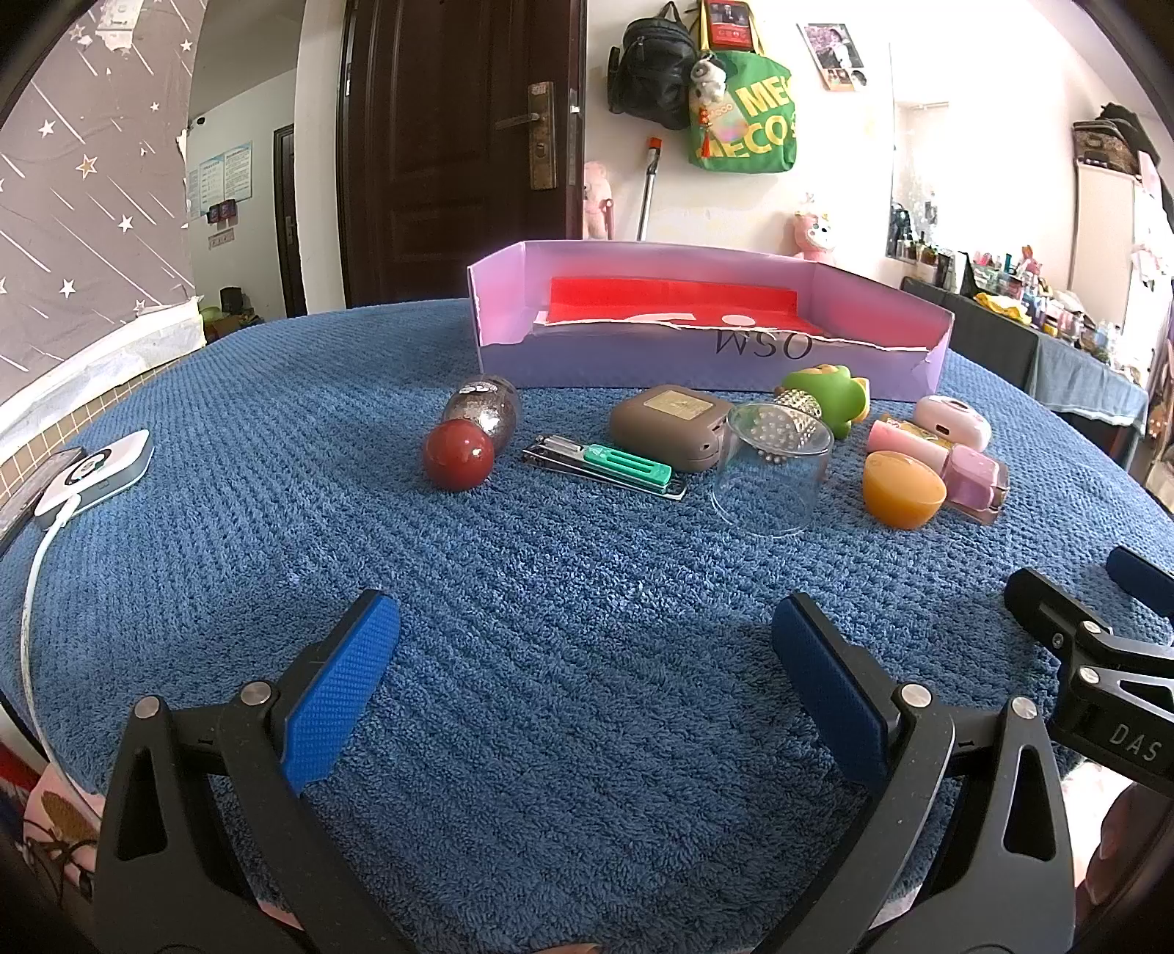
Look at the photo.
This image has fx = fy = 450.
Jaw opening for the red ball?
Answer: About 26 millimeters across.
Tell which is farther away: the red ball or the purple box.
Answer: I think the purple box.
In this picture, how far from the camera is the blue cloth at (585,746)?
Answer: 83 millimeters from the camera.
